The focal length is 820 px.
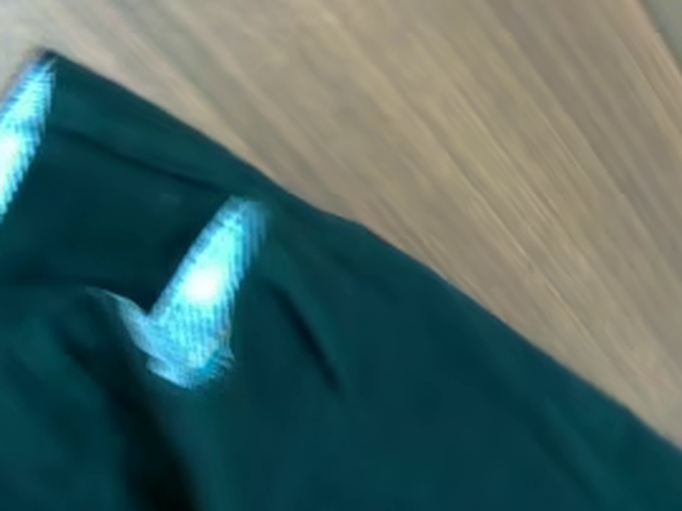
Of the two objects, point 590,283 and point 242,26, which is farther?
point 590,283

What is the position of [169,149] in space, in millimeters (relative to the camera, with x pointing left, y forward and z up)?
(53, 257, 32)

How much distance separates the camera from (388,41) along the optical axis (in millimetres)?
324

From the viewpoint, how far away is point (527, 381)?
12.71 inches

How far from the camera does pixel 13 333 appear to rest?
0.731ft

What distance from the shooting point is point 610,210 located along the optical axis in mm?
380

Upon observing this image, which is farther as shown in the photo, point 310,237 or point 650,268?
point 650,268

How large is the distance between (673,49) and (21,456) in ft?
1.24

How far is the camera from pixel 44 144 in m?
0.24

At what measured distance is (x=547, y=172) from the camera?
1.182ft

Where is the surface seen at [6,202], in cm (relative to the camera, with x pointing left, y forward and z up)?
(9.2, 23.0, 1.4)

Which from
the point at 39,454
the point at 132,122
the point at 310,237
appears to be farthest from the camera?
the point at 310,237

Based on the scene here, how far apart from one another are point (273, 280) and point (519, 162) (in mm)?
138

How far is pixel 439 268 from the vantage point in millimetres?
313

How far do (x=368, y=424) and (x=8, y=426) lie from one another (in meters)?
0.12

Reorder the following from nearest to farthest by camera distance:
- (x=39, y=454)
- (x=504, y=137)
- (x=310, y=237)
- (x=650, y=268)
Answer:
(x=39, y=454), (x=310, y=237), (x=504, y=137), (x=650, y=268)

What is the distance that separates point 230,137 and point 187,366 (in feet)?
0.26

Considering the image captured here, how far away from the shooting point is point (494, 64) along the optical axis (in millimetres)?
355

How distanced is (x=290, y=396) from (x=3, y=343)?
9.0 cm

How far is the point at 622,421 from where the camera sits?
0.35 metres

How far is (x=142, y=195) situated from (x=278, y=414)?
0.264 feet

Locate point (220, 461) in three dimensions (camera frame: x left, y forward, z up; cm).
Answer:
(3.6, 24.4, -6.3)

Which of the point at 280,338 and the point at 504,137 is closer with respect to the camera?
the point at 280,338
